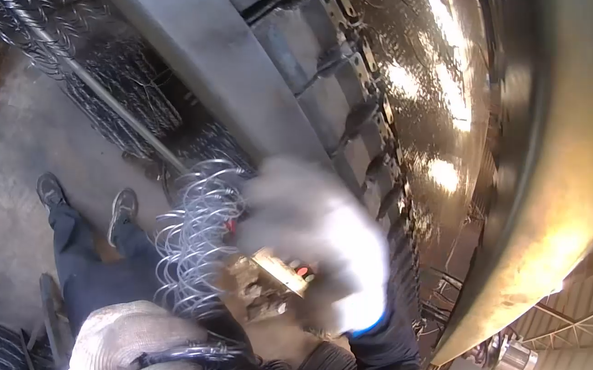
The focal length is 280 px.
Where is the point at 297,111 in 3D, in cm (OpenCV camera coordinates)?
(0.2, -6.1, 23.0)

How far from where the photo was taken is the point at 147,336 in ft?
0.432

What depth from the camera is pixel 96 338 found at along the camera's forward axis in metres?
0.121

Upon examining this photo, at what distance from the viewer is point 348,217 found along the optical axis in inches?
7.79

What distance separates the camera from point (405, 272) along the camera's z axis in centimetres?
61.0

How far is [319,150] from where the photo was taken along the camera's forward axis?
0.856 feet

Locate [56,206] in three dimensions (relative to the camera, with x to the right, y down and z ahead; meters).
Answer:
(-0.866, 0.061, 0.743)

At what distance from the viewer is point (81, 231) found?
0.712 m

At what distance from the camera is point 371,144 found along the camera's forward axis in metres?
0.324

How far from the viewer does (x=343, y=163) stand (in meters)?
0.296

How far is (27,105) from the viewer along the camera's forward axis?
0.634 meters
